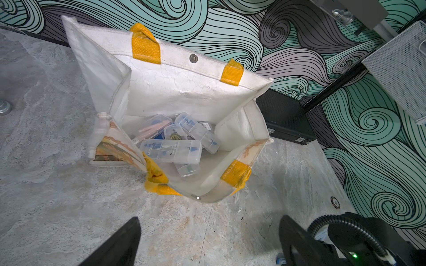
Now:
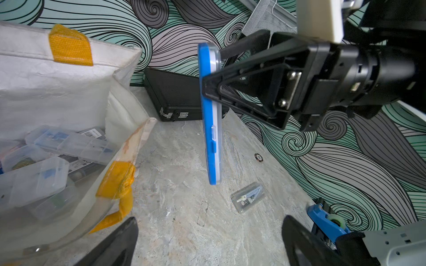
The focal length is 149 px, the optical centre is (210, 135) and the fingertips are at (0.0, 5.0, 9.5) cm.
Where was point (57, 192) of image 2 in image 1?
[193, 163]
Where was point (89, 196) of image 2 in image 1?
[214, 176]
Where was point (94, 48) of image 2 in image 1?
[243, 75]
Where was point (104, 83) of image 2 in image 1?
[236, 97]
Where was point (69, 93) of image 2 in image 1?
[212, 99]
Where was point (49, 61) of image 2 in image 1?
[217, 81]
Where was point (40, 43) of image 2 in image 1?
[219, 70]
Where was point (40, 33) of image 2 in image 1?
[222, 64]
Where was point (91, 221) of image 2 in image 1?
[218, 194]
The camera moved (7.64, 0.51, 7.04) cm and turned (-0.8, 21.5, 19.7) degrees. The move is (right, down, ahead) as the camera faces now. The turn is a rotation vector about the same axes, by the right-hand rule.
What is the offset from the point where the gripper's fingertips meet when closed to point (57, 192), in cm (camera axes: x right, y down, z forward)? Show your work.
Match in image 1: (193, 163)
Lens distortion: small
Corrected for the turn = (193, 163) rotated by (0.8, -21.5, -19.7) degrees = (144, 179)
Disparity in x = 144 - 57 = 87 px
Pixels from centre = 144 - 210 = -66 px
Depth = (focal length * move right - pixels from centre * move ahead) / disparity = (149 * 7.64 - (-66) * 7.04) / 87 = (1138.36 - (-464.64)) / 87 = 1603 / 87 = 18.4 cm
Right of the camera ~ -18.9 cm
Down from the camera ~ 6.6 cm
Offset = (right, down, depth) - fingertips = (-18.9, 6.6, 18.4) - (0.0, 5.0, 9.5) = (-18.9, 1.6, 8.9) cm
Between the fingers? no
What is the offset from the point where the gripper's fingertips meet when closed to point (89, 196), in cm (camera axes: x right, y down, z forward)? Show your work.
Match in image 1: (214, 176)
Lens distortion: small
Corrected for the turn = (214, 176) rotated by (0.8, -21.5, -19.7) degrees = (172, 181)
Disparity in x = 172 - 89 = 83 px
Pixels from centre = 172 - 210 = -38 px
Depth = (focal length * move right - pixels from centre * move ahead) / disparity = (149 * 7.64 - (-38) * 7.04) / 83 = (1138.36 - (-267.52)) / 83 = 1405.88 / 83 = 16.9 cm
Right of the camera ~ -13.7 cm
Down from the camera ~ 6.5 cm
Offset = (right, down, depth) - fingertips = (-13.7, 6.5, 16.9) - (0.0, 5.0, 9.5) = (-13.7, 1.5, 7.4) cm
Between the fingers? no
